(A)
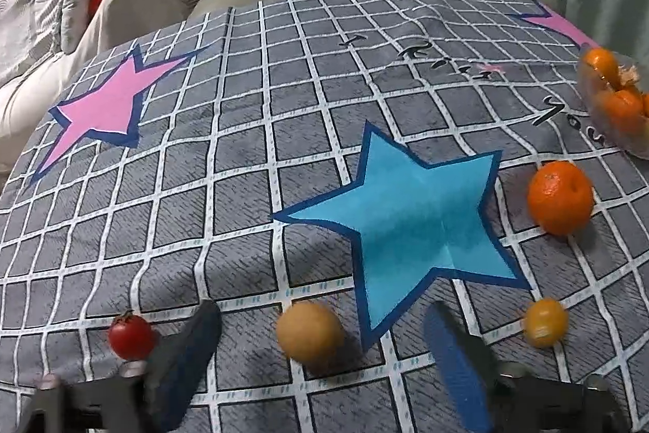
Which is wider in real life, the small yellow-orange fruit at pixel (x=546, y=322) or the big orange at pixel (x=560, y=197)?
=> big orange
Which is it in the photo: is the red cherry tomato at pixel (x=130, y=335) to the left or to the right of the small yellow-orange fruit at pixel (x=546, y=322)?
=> left
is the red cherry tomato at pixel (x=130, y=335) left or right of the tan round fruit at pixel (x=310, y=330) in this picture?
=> left
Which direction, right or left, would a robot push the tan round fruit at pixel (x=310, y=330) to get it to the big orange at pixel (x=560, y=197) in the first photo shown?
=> right
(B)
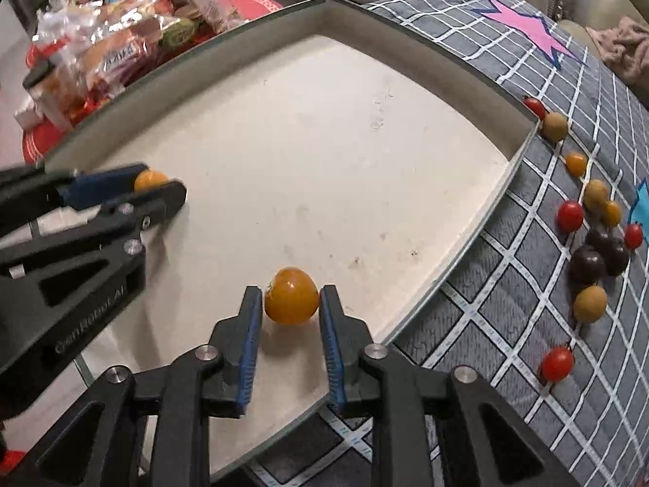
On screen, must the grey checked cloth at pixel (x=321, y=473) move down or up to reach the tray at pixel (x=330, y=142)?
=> up
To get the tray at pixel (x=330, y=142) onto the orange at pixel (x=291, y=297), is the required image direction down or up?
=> down
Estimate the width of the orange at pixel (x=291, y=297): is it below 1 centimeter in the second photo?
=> nope
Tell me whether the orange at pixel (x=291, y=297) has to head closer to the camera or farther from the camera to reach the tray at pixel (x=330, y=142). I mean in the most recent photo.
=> farther
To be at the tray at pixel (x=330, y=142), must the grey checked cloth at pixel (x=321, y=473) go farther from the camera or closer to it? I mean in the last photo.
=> farther
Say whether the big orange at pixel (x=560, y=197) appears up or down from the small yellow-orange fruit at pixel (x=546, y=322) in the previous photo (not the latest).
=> up
